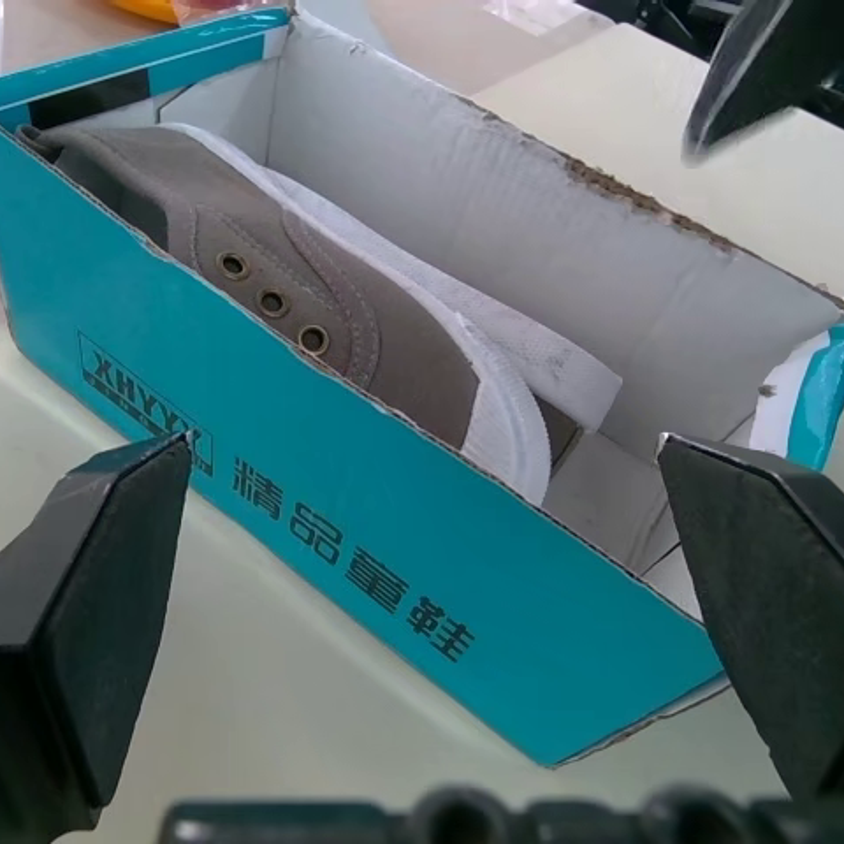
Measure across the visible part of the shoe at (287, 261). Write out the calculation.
Actual size ~ 15.7 cm
Opposite edges: (104, 128), (548, 452)
Apparent size = sqrt((548 - 104)**2 + (452 - 128)**2) = 550 px
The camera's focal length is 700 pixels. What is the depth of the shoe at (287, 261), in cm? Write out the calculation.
Distance = focal length * actual size / apparent size = 700 * 15.7 / 550 = 20.0 cm
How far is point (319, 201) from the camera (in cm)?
25.0
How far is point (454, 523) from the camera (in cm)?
14.7
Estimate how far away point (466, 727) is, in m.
0.194
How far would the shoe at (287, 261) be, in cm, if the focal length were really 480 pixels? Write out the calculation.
Distance = focal length * actual size / apparent size = 480 * 15.7 / 550 = 13.7 cm
